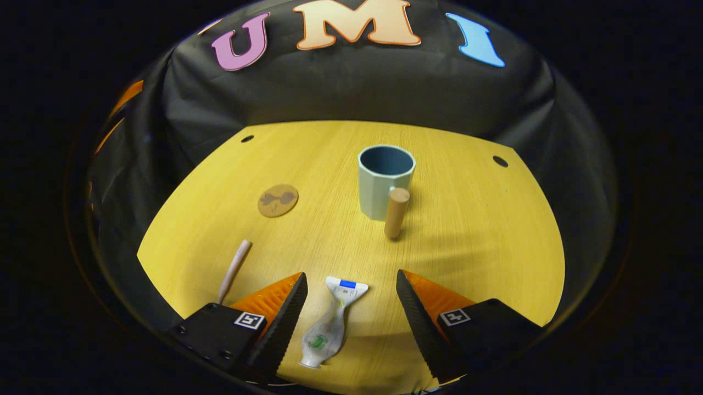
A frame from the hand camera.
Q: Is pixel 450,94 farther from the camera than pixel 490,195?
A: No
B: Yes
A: B
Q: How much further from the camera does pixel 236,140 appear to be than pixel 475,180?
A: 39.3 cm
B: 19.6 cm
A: B
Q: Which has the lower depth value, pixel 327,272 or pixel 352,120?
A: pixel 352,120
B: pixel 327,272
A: B
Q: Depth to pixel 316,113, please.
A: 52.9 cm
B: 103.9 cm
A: A
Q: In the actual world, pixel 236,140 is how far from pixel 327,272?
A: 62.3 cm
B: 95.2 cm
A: A
